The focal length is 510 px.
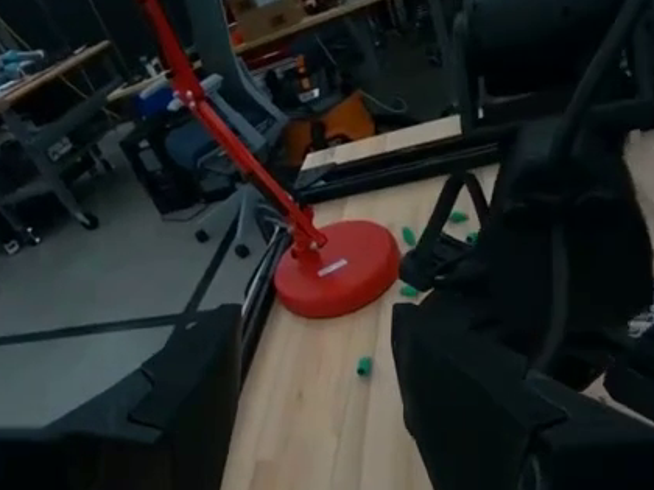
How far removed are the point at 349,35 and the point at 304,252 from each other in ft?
9.33

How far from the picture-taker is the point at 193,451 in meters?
0.07

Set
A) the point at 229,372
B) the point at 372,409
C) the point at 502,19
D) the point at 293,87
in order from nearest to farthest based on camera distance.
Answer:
the point at 229,372 < the point at 502,19 < the point at 372,409 < the point at 293,87

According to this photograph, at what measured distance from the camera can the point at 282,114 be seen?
2.38 metres

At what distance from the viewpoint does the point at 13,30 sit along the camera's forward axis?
13.767 feet

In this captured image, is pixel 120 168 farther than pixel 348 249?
Yes

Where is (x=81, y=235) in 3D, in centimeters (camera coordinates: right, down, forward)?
(-172.5, -6.6, 340.1)

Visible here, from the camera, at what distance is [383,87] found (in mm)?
3168

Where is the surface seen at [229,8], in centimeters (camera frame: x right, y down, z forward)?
(-51.6, -125.4, 261.4)

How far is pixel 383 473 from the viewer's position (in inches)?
14.68

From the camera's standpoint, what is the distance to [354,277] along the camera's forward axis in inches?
21.05

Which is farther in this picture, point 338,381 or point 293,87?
point 293,87

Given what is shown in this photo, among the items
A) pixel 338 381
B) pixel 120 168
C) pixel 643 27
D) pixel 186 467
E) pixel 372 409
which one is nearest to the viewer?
pixel 186 467

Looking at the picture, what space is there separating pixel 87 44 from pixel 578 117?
4536 mm

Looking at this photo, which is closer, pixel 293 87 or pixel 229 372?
pixel 229 372

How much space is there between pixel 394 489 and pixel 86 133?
3941mm

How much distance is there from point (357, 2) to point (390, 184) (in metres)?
2.16

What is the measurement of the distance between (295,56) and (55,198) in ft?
7.33

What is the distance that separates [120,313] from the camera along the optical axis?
2366 millimetres

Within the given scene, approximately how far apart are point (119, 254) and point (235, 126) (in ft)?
4.25

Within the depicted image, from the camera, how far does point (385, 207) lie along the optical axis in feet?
2.22

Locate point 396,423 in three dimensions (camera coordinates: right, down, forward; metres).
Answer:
(0.054, 0.141, 0.405)

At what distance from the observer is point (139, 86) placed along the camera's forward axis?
285.1 cm
